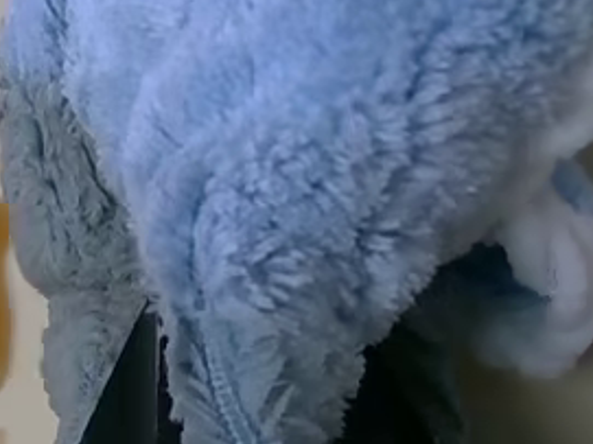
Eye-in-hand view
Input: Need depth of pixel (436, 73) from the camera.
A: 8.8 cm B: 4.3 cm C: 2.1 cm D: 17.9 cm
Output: A
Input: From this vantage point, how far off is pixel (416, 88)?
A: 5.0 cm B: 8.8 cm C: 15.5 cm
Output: B
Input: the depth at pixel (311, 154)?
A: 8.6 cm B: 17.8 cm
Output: A
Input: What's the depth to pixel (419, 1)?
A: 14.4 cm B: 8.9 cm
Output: B
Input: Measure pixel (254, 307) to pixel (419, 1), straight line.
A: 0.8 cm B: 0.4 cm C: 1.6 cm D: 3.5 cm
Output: D
